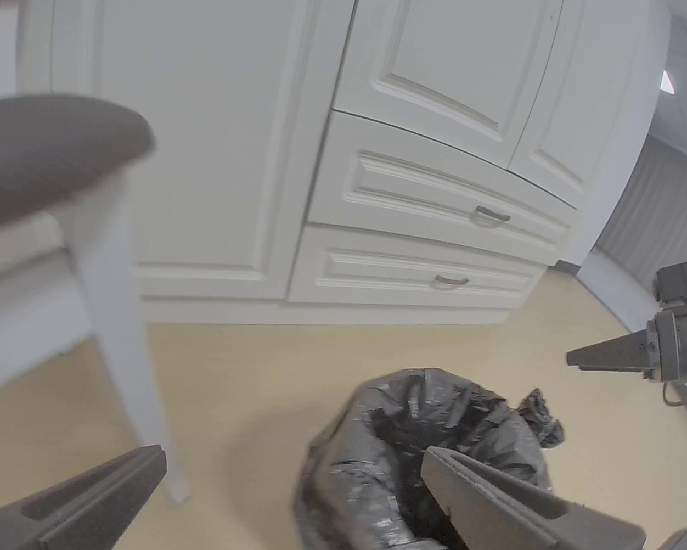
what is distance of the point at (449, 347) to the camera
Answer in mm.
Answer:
Maybe 757 millimetres.
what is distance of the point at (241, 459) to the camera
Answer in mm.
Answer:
Maybe 354 millimetres.
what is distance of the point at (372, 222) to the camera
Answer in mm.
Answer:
Maybe 522 millimetres.
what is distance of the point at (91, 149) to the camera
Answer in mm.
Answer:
Maybe 56 millimetres.
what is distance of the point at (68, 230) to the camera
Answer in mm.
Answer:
Maybe 75 millimetres.
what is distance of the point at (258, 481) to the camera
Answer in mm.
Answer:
Maybe 334 millimetres.
